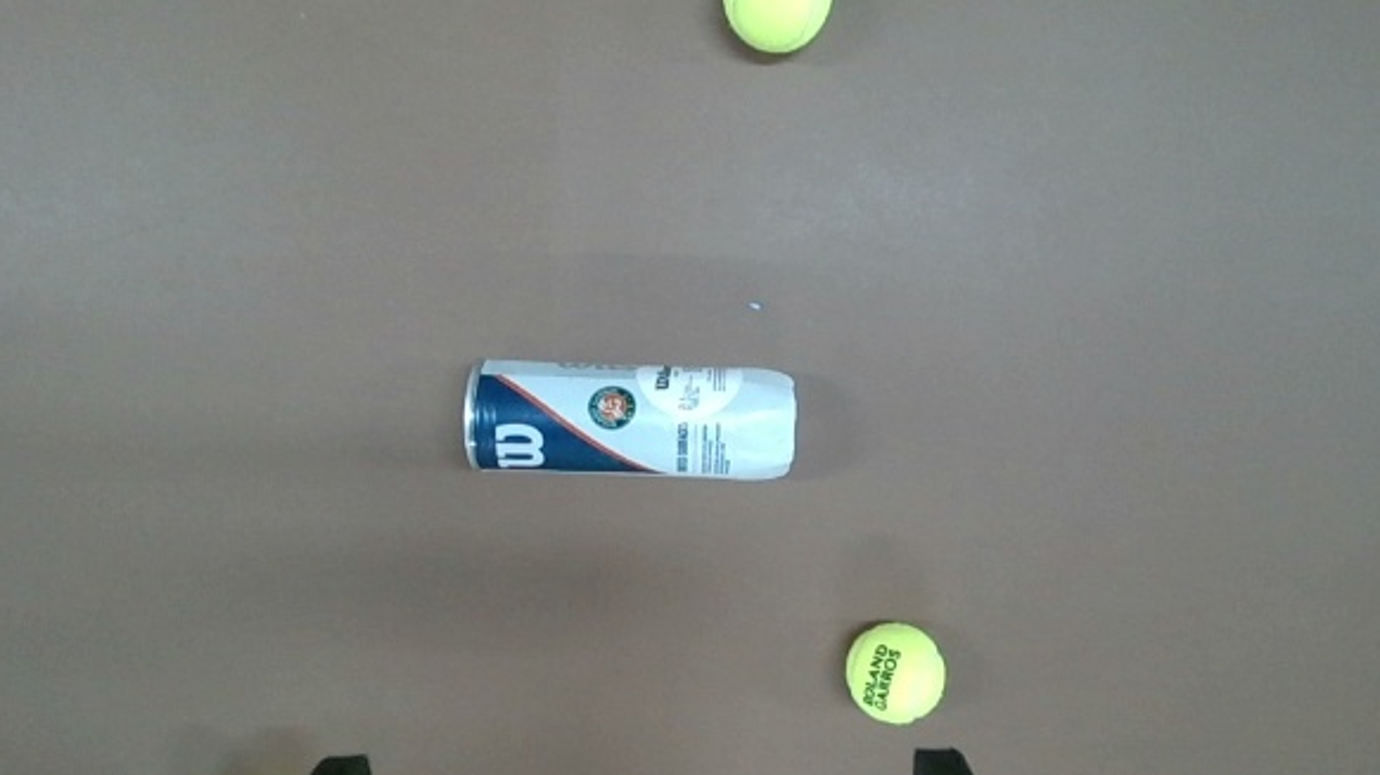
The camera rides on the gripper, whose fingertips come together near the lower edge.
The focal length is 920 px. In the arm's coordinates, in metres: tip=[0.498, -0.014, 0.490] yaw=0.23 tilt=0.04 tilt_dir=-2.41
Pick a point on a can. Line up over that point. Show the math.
Can: pixel (681, 420)
Going straight down, the gripper lands at: (705, 438)
Offset right in the image ≈ -0.015 m
Offset up in the image ≈ 0.011 m
Image right, in the arm's axes = (cos(yaw), sin(yaw)) = (cos(0.23), sin(0.23)) = (0.974, 0.228)
Image up, in the arm's axes = (-sin(yaw), cos(yaw)) = (-0.228, 0.974)
Move = offset right · image right + offset up · image up = -0.015 · (0.974, 0.228) + 0.011 · (-0.228, 0.974) = (-0.017, 0.007) m
New position = tip + move = (0.498, -0.014) + (-0.017, 0.007) = (0.481, -0.007) m
Length of the move = √((-0.017)² + 0.007²) = 0.018 m
Lined up before moving (within 0.02 m)? 0.018 < 0.02, so yes
